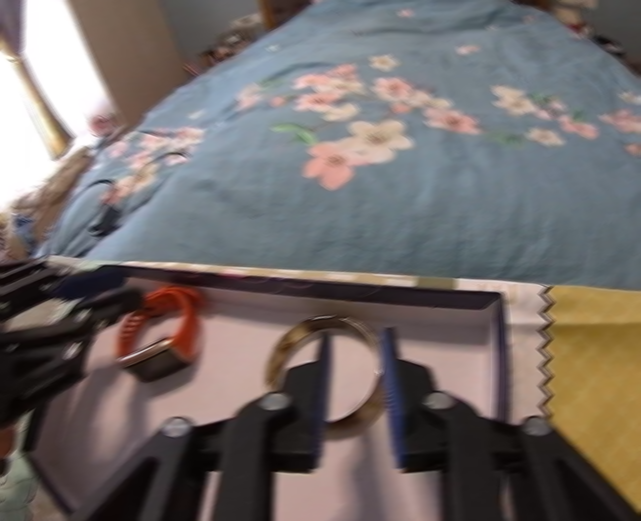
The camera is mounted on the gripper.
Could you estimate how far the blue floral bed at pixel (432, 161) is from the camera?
35.6 centimetres.

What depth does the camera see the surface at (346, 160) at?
38.0 centimetres.

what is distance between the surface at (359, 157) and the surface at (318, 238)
11.9 centimetres.

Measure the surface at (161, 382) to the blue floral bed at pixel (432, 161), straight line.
35.4 centimetres.

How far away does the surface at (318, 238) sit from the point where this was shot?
34.7 centimetres.

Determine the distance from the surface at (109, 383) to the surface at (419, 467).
22.9 centimetres.

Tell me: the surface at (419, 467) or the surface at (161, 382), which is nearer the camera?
The surface at (419, 467).

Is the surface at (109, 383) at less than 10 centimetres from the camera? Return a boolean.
False

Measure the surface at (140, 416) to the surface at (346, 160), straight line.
34.1 centimetres.

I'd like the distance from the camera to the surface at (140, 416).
16.9 centimetres.

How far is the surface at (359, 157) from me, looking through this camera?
38.1 centimetres.

